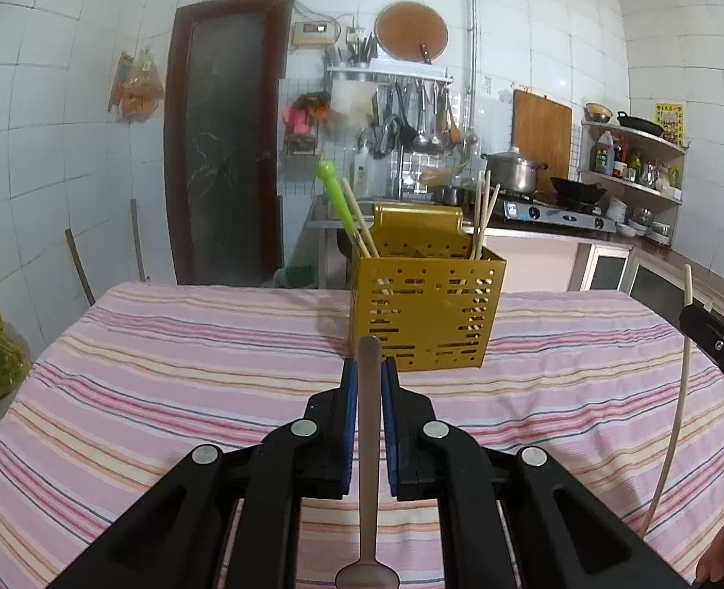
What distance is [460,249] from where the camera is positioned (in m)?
0.371

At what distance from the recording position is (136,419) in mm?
229

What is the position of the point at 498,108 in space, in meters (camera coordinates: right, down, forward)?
(0.722, -0.990, 1.370)

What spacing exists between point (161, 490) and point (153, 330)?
1.283 ft

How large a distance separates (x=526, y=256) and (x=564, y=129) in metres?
1.006

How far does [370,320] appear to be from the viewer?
1.020ft

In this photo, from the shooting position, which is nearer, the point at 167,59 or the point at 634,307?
the point at 634,307

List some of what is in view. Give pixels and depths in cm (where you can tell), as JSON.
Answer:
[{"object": "green utensil", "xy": [338, 193], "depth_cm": 29.5}, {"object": "dark door", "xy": [223, 142], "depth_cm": 136.3}, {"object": "metal spoon", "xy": [367, 477]}, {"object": "pink striped cloth", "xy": [163, 364], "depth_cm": 30.7}, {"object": "yellow perforated utensil holder", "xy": [425, 311], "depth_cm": 31.3}]

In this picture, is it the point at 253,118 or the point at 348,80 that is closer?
the point at 348,80

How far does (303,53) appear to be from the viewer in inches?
46.83

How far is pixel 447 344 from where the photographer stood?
0.335 metres

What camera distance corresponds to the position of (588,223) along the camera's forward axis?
1158mm

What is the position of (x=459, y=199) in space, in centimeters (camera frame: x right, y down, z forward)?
(47.3, -46.2, 145.1)

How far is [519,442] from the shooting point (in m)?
0.241

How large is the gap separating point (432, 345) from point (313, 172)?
4.390ft

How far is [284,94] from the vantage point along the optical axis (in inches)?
50.13

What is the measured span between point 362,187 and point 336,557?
146.5 cm
